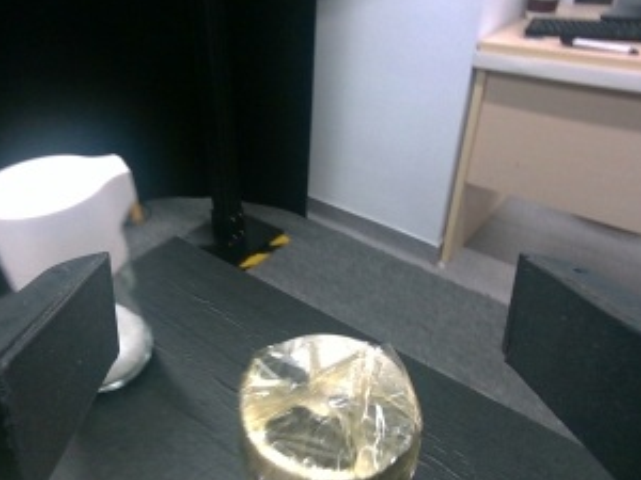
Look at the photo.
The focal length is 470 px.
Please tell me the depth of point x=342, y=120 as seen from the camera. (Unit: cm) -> approximately 179 cm
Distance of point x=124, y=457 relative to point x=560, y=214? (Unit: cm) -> approximately 211 cm
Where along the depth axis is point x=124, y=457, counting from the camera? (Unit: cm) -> approximately 45 cm
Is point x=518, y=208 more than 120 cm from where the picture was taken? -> yes
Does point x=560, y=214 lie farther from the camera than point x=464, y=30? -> yes
